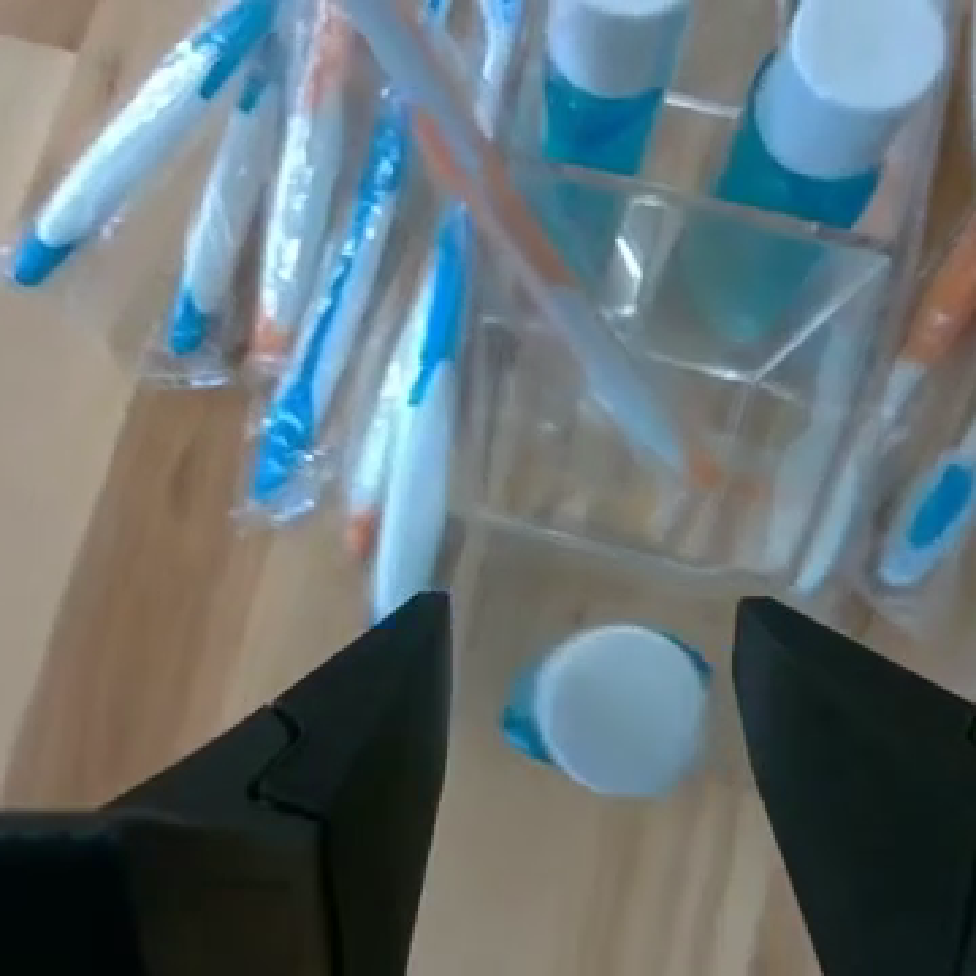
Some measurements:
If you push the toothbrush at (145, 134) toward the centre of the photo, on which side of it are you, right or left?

left

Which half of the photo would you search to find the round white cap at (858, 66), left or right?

right

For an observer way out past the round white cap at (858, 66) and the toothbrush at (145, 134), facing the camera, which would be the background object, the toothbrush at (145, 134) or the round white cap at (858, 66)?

the round white cap

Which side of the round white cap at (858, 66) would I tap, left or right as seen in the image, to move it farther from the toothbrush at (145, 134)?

left

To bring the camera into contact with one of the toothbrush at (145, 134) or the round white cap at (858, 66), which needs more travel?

the toothbrush

